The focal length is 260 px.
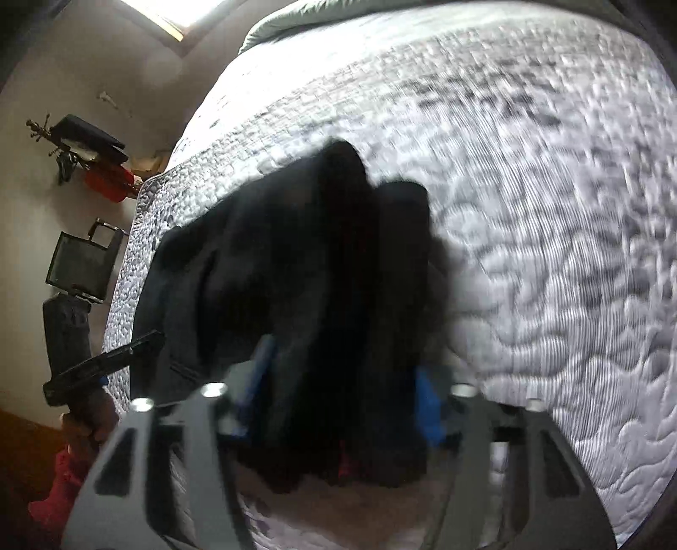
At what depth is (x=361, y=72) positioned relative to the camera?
283 mm

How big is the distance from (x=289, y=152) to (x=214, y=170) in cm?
21.0

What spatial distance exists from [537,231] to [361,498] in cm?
18.0

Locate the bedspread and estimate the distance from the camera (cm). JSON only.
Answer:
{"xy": [529, 212], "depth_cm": 11.4}

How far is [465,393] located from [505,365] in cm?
4.4

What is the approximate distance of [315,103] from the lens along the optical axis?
303 mm

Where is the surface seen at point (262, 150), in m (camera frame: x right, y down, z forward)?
(-0.106, -0.176, 0.317)

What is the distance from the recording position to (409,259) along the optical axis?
0.125 meters

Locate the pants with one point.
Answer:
(296,262)

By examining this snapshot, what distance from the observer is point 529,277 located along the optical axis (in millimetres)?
105

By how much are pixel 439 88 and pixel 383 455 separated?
29.3 centimetres

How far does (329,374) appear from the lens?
4.33 inches

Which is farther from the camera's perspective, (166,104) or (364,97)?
(166,104)

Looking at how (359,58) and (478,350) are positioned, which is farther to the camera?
(359,58)

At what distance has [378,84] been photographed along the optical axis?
0.813 feet

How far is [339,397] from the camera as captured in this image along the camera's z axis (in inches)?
4.37

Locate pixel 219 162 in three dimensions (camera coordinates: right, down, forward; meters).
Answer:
(-0.218, -0.210, 0.401)

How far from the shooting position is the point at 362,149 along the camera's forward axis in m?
0.204

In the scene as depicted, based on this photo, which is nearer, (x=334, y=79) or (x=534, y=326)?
(x=534, y=326)
